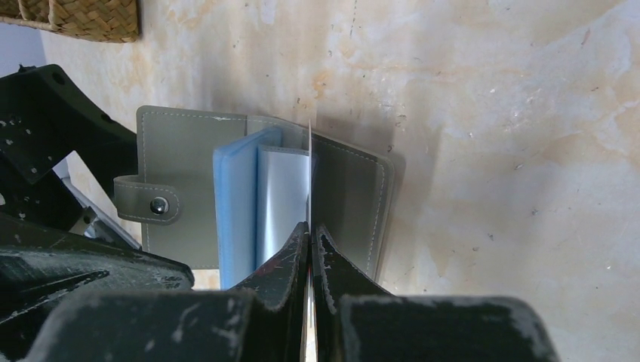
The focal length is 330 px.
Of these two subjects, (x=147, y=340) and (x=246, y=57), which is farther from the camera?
(x=246, y=57)

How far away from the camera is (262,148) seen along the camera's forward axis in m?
0.15

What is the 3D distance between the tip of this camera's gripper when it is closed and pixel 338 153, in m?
0.04

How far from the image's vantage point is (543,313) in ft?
0.39

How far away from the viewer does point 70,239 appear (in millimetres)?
133

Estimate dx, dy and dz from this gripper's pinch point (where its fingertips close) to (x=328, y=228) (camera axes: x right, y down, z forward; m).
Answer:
(0.008, 0.003, 0.023)

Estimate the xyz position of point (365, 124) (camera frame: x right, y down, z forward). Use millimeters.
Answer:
(21, -27, 154)

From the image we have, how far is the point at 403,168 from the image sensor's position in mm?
146

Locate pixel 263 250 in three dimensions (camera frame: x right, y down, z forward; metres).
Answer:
(-0.028, 0.033, 0.160)

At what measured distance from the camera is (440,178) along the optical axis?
135 millimetres

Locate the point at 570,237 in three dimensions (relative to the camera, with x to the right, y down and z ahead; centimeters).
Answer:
(8.5, 1.8, 10.9)

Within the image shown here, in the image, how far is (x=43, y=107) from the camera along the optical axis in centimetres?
18.8

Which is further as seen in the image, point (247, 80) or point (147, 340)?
point (247, 80)

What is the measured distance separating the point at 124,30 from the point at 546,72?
0.997 ft

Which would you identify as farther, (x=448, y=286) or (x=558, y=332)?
(x=448, y=286)

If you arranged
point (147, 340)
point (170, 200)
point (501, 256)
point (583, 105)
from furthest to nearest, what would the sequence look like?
1. point (170, 200)
2. point (501, 256)
3. point (583, 105)
4. point (147, 340)

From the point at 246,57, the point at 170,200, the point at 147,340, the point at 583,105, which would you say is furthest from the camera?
the point at 246,57

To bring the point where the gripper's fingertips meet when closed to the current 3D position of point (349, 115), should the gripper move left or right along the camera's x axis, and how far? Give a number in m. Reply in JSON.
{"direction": "right", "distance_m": 0.018}

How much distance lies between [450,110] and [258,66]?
4.64 inches

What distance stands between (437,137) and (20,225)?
0.17 m

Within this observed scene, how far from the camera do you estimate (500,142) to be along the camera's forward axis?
11.8 centimetres

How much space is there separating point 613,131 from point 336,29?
0.11 metres

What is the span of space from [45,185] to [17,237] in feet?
0.28

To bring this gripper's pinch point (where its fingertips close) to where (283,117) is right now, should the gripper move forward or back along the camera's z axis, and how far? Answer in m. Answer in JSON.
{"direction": "forward", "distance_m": 0.040}

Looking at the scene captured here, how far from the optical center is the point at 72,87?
19.9 centimetres

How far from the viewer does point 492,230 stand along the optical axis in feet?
0.41

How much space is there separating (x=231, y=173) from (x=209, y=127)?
46 millimetres
